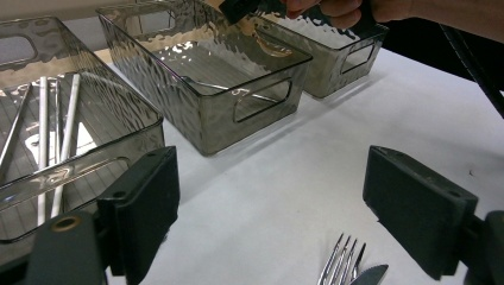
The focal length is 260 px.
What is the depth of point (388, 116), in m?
0.36
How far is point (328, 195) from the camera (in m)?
0.25
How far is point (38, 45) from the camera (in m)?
0.32
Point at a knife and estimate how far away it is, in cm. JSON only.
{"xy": [367, 273], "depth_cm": 19.5}
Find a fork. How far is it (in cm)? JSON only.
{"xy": [338, 270], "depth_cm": 19.9}
